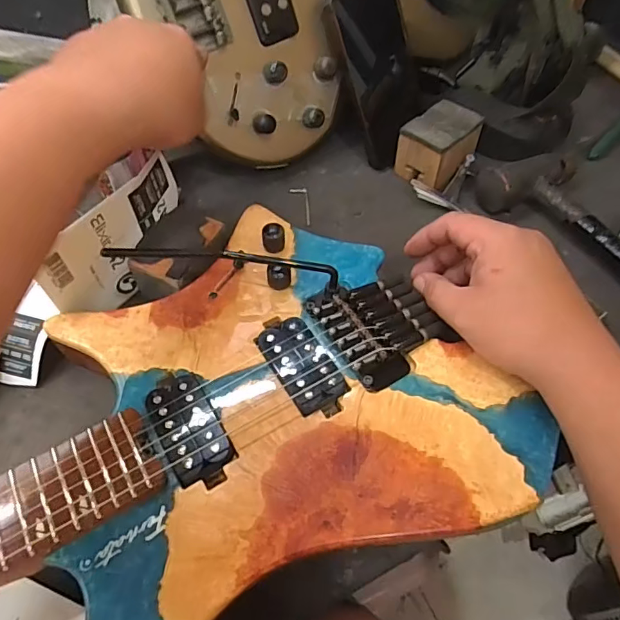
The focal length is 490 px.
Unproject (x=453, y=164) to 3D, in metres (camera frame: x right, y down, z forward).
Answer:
(0.142, -0.144, 0.481)

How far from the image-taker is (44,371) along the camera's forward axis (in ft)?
1.240

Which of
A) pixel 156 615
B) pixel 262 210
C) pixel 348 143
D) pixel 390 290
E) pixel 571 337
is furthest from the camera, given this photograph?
pixel 348 143

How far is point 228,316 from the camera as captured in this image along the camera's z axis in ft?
1.178

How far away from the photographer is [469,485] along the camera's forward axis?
0.956 ft

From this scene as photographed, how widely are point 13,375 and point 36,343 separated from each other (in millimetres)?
33

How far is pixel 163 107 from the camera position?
282mm

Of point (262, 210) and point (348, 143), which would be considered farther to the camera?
point (348, 143)

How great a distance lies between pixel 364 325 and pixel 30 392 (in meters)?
0.258

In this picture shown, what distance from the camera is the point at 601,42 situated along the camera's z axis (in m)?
0.621

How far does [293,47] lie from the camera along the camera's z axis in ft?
1.527

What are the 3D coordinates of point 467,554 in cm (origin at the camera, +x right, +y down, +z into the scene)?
(32.9, 51.0, 101.4)

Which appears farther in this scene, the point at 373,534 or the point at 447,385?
the point at 447,385

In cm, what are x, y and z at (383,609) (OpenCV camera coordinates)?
(13.9, 56.5, 91.8)

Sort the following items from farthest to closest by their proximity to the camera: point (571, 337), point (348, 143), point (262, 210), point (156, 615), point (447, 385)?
point (348, 143) → point (262, 210) → point (447, 385) → point (571, 337) → point (156, 615)

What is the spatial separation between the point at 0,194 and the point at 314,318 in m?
0.205

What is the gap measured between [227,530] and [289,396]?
0.087 m

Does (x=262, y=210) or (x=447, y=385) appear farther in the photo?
(x=262, y=210)

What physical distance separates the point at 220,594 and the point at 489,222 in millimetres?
272

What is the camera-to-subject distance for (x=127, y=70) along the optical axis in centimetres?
26.0

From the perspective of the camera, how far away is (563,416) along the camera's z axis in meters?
0.289

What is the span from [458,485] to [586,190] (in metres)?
0.363

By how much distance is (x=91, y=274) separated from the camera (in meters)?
0.368
